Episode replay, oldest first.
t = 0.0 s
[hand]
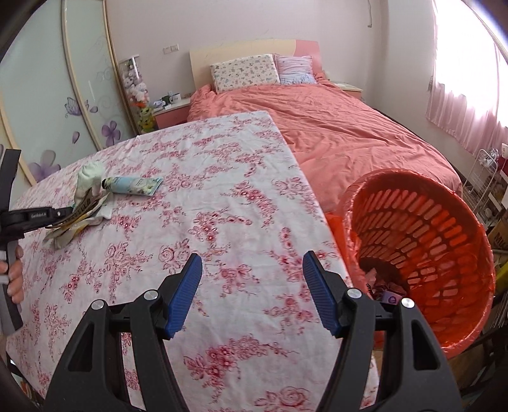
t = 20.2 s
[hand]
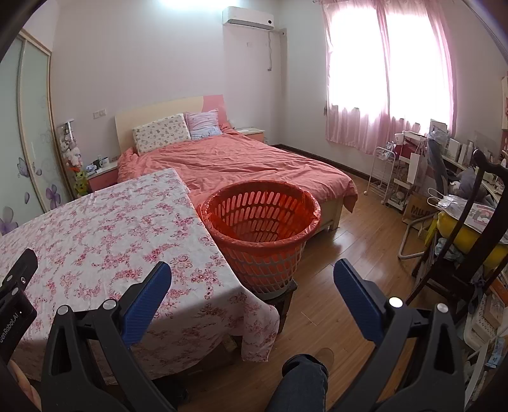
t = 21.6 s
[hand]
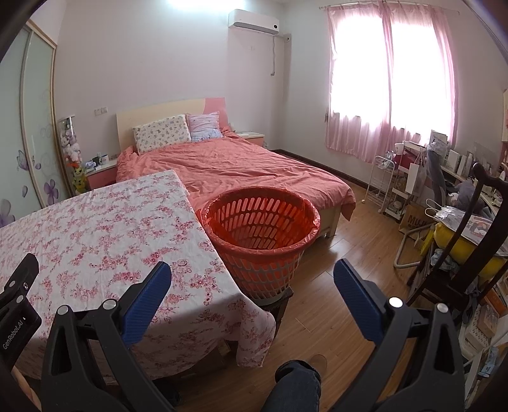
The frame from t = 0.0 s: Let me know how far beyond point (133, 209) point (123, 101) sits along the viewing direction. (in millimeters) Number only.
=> 1487
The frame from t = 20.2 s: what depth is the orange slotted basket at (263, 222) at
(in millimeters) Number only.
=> 634
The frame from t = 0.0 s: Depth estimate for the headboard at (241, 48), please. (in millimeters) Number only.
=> 1631
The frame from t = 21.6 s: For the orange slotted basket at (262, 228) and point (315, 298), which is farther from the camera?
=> point (315, 298)
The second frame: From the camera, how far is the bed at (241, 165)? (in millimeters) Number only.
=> 1460
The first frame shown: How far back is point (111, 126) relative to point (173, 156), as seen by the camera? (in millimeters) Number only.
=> 1214
